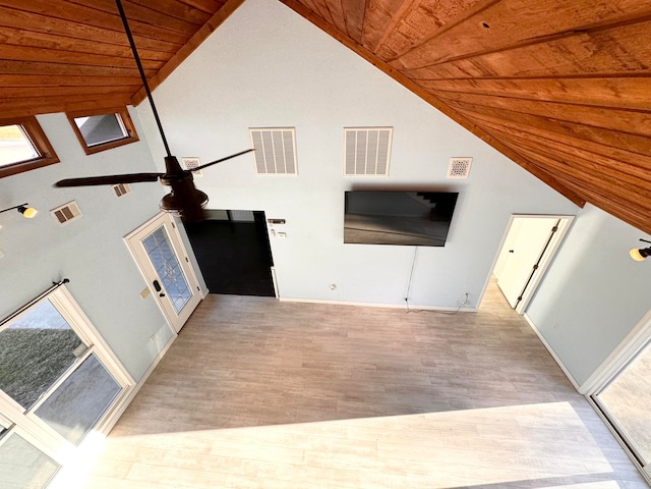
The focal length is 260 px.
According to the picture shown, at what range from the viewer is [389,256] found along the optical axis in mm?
4207

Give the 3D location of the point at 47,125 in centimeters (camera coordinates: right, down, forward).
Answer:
(-263, -112, 245)

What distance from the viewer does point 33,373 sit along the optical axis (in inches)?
121

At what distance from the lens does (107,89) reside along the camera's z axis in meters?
2.74

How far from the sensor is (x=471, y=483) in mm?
2688

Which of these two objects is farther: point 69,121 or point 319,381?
point 319,381

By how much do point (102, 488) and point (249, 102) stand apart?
14.8ft

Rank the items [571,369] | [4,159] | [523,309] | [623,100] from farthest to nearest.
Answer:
1. [523,309]
2. [571,369]
3. [4,159]
4. [623,100]

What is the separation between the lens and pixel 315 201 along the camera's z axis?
12.6ft

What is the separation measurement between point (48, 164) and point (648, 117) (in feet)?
13.1

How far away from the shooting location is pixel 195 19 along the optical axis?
2648 mm

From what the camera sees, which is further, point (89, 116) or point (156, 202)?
point (156, 202)

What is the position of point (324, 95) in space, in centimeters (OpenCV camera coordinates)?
(-1, -179, 311)

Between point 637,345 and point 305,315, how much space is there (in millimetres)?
4158

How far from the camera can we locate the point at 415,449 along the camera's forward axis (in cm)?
294

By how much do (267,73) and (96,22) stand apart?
1593 mm

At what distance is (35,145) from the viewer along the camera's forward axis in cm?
241

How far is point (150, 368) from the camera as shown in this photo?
3758mm

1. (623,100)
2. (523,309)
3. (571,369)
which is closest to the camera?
(623,100)

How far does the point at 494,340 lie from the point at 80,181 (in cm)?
527

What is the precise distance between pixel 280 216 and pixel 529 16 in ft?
11.7

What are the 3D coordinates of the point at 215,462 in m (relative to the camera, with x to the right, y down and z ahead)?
(-1.22, 2.41, 2.87)

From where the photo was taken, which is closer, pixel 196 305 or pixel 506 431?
pixel 506 431
